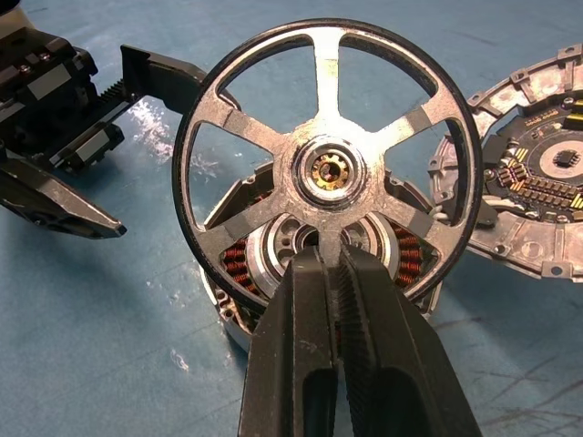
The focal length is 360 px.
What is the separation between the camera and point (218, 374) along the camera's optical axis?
0.15 meters

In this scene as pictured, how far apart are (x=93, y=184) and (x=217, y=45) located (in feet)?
0.57

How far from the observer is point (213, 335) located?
157mm

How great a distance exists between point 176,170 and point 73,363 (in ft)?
0.38

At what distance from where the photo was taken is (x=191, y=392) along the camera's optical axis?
0.471 feet

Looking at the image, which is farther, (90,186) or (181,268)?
(90,186)

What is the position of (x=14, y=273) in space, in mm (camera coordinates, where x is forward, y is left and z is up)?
(185, 144, -28)

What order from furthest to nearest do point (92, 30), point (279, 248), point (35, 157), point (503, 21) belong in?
point (92, 30), point (503, 21), point (35, 157), point (279, 248)

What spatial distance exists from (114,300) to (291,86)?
0.19m

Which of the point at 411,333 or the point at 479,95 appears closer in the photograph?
the point at 411,333

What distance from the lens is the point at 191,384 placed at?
0.15 m

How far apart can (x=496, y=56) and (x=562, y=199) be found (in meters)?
0.20

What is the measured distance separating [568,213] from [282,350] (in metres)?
0.11

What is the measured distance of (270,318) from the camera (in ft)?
0.24

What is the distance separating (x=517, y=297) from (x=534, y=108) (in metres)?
0.08

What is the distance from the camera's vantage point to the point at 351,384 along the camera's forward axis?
70 millimetres

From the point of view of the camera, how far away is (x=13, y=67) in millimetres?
150

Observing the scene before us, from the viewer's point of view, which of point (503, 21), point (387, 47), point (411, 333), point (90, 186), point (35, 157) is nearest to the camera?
point (411, 333)

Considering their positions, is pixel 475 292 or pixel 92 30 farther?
pixel 92 30

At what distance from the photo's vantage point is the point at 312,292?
74 mm

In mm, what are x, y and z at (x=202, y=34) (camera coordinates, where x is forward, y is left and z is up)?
(329, 80, 172)

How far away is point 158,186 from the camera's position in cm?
21.3

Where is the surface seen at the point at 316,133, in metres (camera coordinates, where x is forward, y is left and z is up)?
(0.095, -0.007, 0.023)
